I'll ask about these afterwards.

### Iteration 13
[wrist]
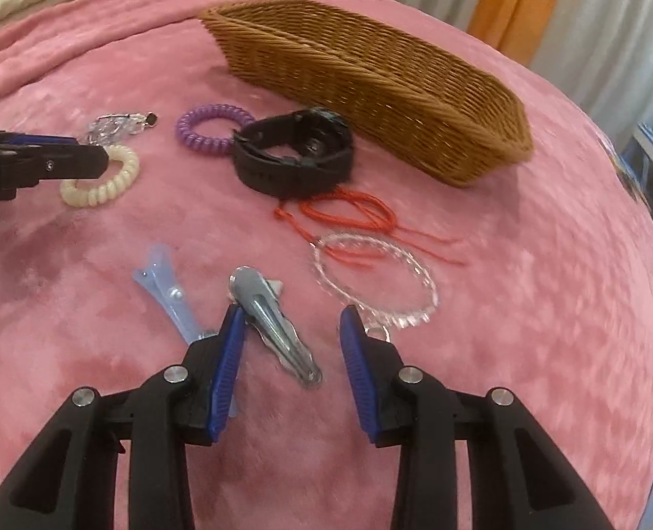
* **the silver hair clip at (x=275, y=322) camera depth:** 12 cm
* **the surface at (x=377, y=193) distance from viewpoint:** 19 cm

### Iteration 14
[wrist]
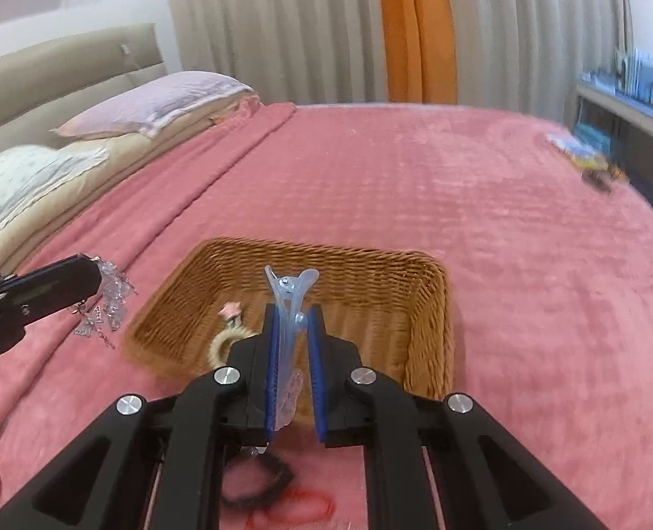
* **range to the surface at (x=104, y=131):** 69 cm

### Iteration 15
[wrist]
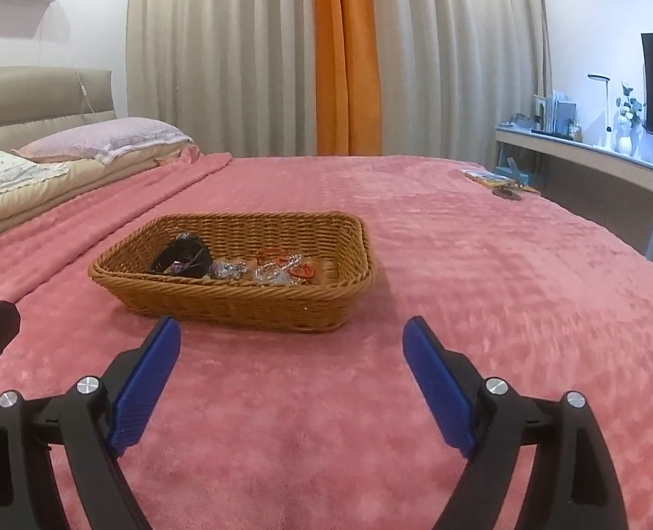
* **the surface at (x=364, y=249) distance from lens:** 30 cm
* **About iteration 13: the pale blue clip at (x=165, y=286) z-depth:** 12 cm
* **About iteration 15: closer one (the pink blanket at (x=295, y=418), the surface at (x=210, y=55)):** The pink blanket at (x=295, y=418)
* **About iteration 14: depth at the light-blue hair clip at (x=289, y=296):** 13 cm
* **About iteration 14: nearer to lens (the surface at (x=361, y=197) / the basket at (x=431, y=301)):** The basket at (x=431, y=301)
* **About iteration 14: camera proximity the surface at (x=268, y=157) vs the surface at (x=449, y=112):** The surface at (x=268, y=157)
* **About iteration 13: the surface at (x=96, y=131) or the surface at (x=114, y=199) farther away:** The surface at (x=96, y=131)
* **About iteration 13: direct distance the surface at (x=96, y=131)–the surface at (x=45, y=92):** 12 cm
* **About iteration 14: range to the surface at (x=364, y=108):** 111 cm
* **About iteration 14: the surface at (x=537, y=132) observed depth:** 83 cm
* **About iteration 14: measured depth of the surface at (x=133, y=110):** 71 cm
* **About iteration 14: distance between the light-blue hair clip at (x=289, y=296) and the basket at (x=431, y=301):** 19 cm
